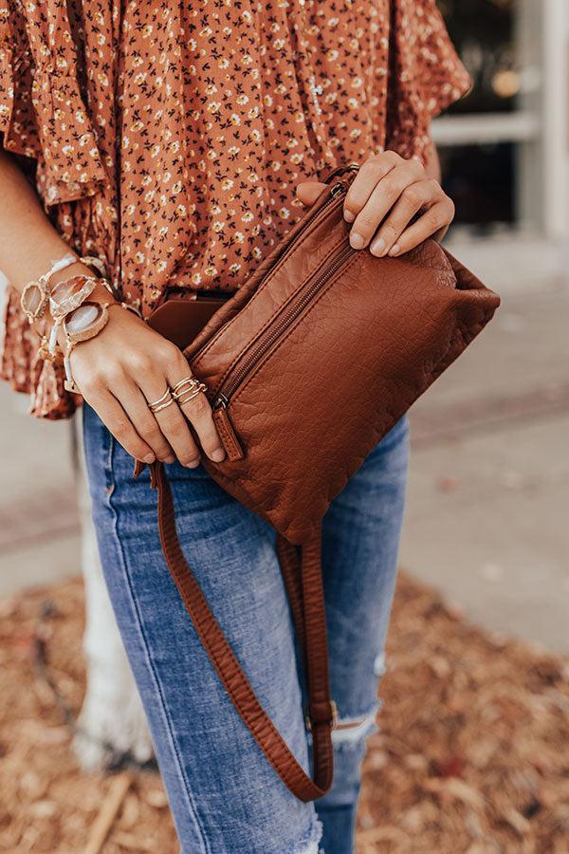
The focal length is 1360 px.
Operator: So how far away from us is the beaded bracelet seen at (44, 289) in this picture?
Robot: 0.991 m
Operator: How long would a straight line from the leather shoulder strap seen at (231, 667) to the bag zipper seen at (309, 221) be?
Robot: 0.338 m
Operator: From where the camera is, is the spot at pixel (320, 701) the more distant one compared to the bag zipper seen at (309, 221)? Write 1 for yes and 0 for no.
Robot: 1
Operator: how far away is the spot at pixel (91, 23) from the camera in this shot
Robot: 0.998 m
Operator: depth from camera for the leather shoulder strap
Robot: 1.026 m
